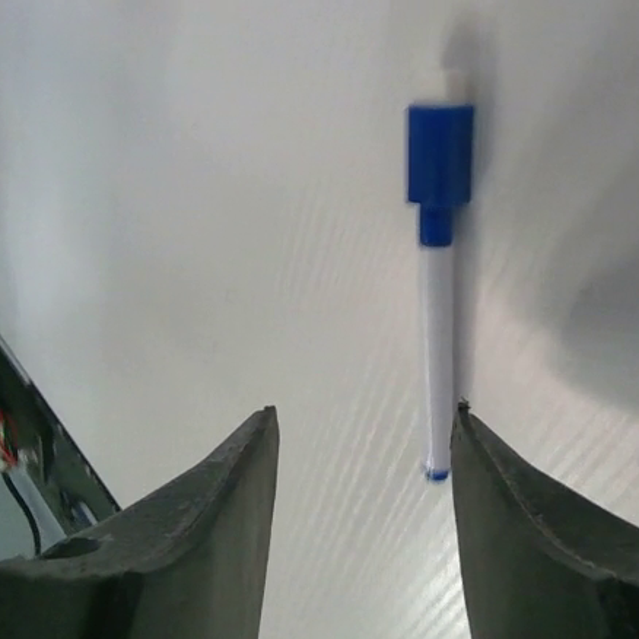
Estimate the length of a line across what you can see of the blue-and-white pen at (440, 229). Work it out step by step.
True size ≈ 11.4 cm
Opposite edges: (440, 72), (440, 480)
Size in pixels = 480 − 72 = 408 px
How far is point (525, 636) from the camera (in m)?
0.081
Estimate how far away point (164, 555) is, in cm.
6.9
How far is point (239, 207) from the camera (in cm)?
22.6
